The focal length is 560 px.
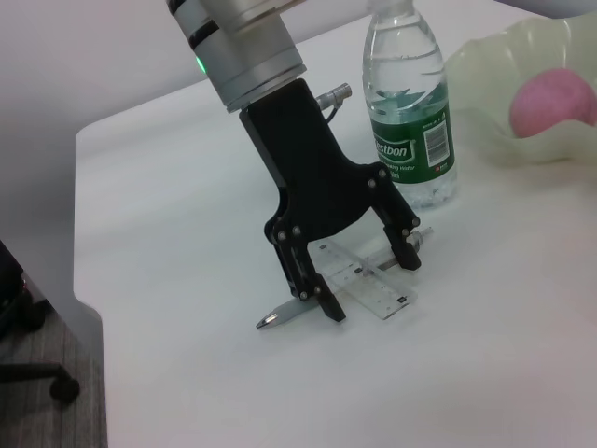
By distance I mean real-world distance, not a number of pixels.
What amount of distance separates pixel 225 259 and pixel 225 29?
211 millimetres

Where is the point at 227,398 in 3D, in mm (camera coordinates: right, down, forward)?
(-49, 108, 356)

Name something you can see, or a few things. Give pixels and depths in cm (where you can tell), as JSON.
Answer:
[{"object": "silver pen", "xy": [278, 318], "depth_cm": 39.2}, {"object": "clear ruler", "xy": [368, 285]}, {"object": "bottle", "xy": [408, 112], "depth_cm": 40.1}, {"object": "pink peach", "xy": [550, 98], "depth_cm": 43.9}]

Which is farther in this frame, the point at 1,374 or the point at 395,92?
the point at 1,374

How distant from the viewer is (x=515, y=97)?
0.467 meters

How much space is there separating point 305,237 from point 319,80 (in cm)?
41.8

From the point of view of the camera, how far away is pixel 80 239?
1.835 feet

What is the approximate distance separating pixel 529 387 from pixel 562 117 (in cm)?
22.5

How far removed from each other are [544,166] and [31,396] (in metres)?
1.502

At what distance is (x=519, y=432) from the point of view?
29.0cm

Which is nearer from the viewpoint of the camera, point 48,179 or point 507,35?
point 507,35

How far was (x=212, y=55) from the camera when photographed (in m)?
0.321

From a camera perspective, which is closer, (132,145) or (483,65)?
(483,65)

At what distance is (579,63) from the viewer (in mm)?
537

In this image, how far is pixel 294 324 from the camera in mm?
391

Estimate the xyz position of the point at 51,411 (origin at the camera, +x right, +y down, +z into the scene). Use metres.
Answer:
(-0.651, 0.478, 1.468)

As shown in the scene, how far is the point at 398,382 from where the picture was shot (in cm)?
33.2

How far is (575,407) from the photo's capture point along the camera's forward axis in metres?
0.293
